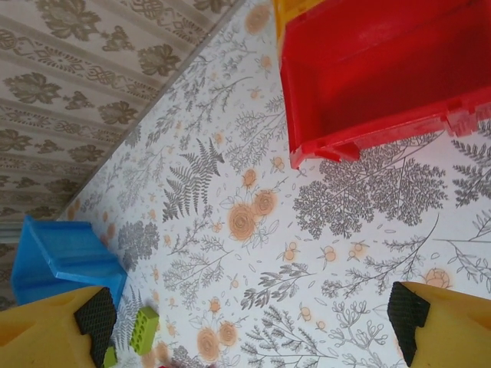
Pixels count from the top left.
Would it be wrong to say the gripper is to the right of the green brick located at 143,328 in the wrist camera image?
No.
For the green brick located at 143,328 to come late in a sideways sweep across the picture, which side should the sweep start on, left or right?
Right.
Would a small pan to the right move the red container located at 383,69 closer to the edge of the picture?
No.
